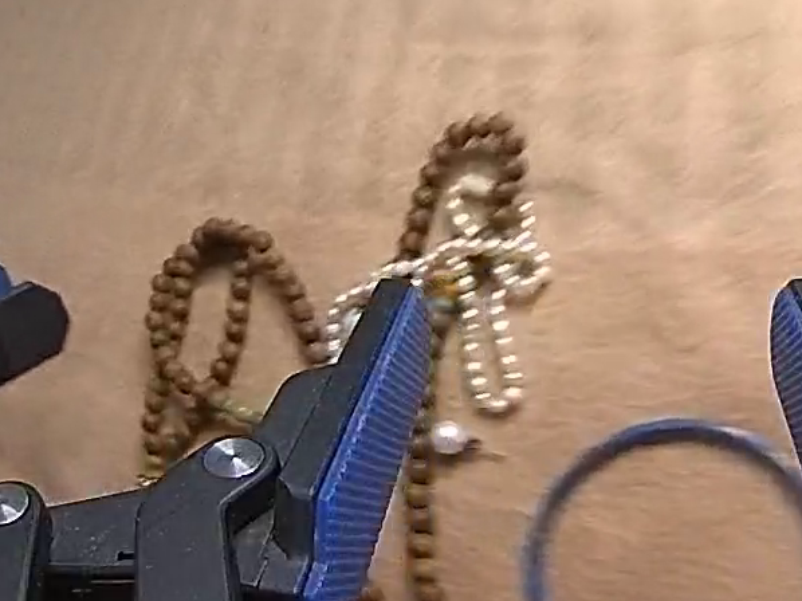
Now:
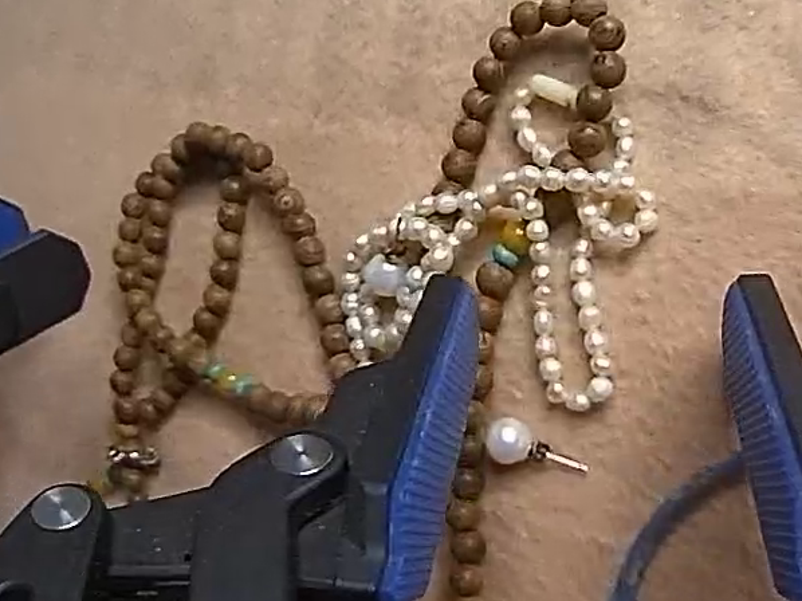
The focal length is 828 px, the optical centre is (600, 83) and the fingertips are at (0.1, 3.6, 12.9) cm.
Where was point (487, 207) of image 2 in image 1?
[430, 270]
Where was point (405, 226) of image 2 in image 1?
[372, 286]
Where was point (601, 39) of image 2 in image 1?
[509, 146]
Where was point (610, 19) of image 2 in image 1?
[516, 132]
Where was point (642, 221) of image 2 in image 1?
[541, 274]
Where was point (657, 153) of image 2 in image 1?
[551, 226]
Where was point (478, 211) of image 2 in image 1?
[424, 273]
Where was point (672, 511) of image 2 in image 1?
[567, 484]
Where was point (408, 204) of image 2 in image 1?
[373, 271]
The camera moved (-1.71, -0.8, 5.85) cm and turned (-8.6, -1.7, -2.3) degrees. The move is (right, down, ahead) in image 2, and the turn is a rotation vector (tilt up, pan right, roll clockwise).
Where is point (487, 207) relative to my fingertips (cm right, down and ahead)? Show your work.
In image 1: (430, 270)
Lens distortion: too large to triangulate
Estimated depth ≈ 14.7 cm
Right of the camera = (x - centre x) * depth / focal length = (487 - 600) * 14.7 / 828 = -2.0 cm
Down from the camera = (y - centre y) * depth / focal length = (207 - 83) * 14.7 / 828 = 2.2 cm
Offset = (right, down, depth) - fingertips = (-2.0, 2.2, 14.7) - (0.1, 3.6, 12.9) = (-2.1, -1.4, 1.8) cm
Between the fingers? no
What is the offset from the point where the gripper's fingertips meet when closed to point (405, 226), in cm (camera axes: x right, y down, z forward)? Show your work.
In image 1: (372, 286)
Lens distortion: too large to triangulate
Estimated depth ≈ 15.1 cm
Right of the camera ≈ -3.7 cm
Down from the camera ≈ 2.7 cm
Offset = (right, down, depth) - fingertips = (-3.7, 2.7, 15.1) - (0.1, 3.6, 12.9) = (-3.8, -0.9, 2.2) cm
Between the fingers? no
